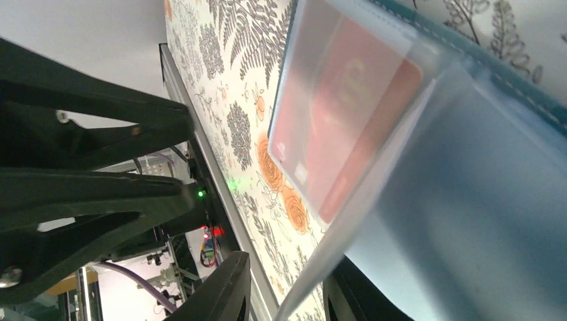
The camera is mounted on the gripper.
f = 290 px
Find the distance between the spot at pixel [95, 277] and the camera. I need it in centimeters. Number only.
352.0
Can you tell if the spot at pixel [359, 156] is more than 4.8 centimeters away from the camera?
yep
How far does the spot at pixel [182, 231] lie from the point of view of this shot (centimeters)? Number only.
36.1
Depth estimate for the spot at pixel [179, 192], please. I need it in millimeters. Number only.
90
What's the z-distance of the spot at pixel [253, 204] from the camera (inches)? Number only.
10.4
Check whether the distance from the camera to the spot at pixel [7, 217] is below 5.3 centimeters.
nope
